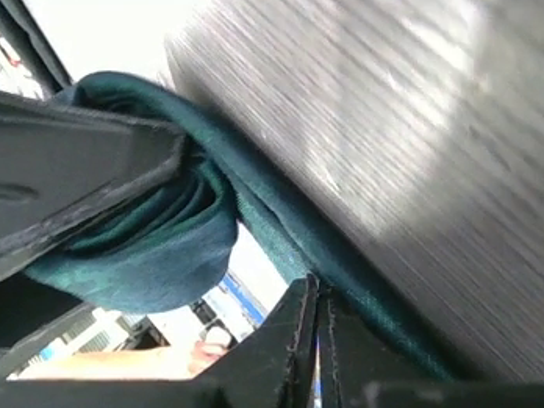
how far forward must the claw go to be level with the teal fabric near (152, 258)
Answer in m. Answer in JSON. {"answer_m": 0.006}
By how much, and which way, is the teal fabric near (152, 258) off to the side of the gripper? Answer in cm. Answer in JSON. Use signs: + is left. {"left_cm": 3.9}
